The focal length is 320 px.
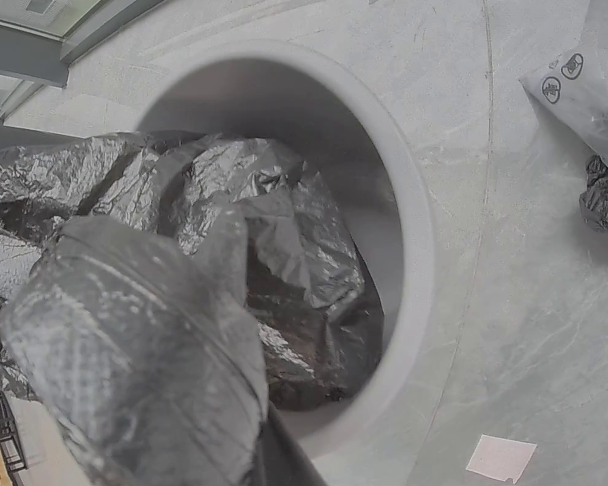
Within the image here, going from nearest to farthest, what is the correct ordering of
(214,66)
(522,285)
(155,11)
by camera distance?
(214,66) → (522,285) → (155,11)

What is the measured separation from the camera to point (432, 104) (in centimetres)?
32.3

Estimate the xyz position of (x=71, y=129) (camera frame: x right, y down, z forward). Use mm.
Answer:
(-697, -350, 766)

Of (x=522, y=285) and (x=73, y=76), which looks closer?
(x=522, y=285)

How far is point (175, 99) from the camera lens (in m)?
0.177

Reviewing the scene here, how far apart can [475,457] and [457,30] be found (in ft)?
1.521

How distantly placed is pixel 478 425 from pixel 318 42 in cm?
49.1

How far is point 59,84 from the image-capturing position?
0.791 meters

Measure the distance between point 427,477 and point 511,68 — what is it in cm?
45.7

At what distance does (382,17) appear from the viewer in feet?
1.100

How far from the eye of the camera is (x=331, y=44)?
0.369 meters

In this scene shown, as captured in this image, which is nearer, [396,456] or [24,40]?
[396,456]

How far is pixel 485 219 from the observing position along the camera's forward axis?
1.004 feet

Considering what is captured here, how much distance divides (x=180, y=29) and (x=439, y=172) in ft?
1.735

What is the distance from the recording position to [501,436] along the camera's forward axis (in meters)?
0.296

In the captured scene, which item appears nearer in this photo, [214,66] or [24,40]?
[214,66]

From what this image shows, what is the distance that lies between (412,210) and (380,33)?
0.333 metres

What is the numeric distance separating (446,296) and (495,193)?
114 millimetres

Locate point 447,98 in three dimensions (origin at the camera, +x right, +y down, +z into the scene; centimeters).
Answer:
(15.7, -14.9, 31.5)

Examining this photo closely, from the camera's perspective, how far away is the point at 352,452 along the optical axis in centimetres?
37.6

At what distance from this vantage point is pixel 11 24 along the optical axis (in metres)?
0.578

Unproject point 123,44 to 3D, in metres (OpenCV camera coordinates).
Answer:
(-0.423, -0.493, 0.611)

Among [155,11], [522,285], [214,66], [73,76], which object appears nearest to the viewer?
[214,66]
